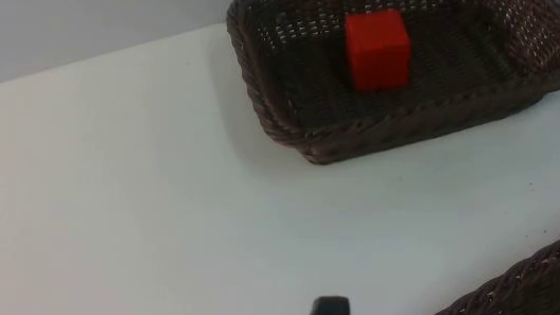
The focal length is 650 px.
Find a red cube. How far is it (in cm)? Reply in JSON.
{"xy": [378, 49], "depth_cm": 56.1}
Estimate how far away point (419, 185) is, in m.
0.56
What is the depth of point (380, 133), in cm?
52.1
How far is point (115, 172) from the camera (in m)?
0.57
